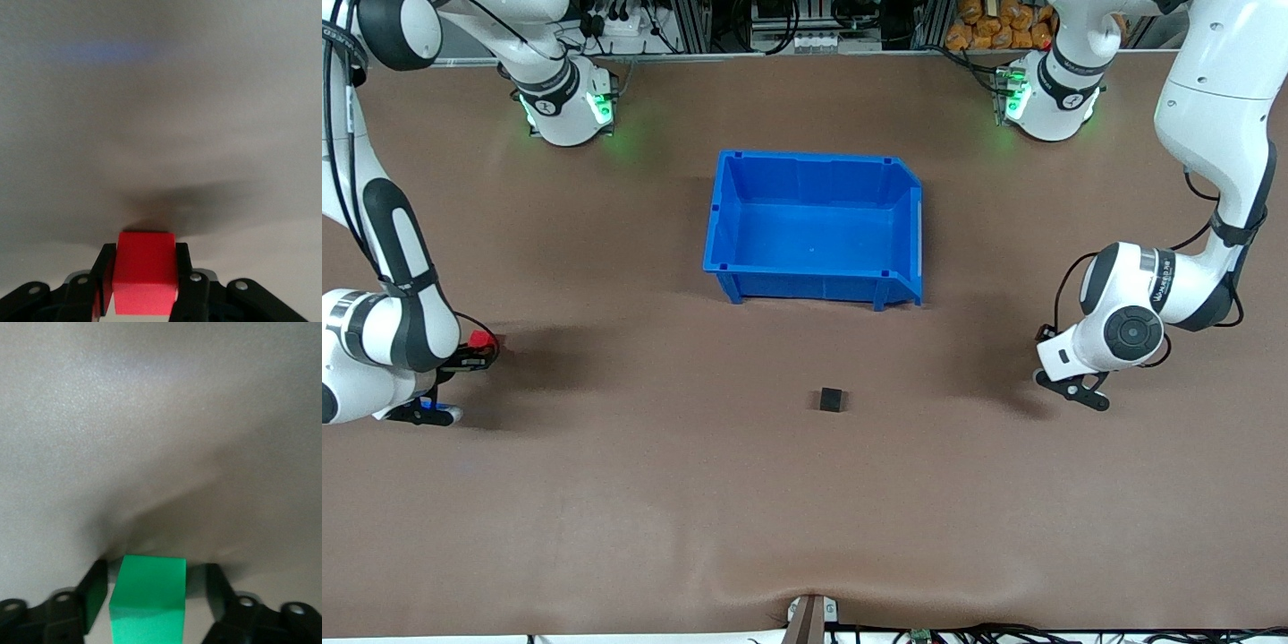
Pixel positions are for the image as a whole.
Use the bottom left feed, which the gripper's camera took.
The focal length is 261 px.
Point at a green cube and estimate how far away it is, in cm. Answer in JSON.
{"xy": [150, 597], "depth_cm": 12.5}
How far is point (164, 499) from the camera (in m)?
0.129
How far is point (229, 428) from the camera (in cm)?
11.1
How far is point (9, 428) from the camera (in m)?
0.118
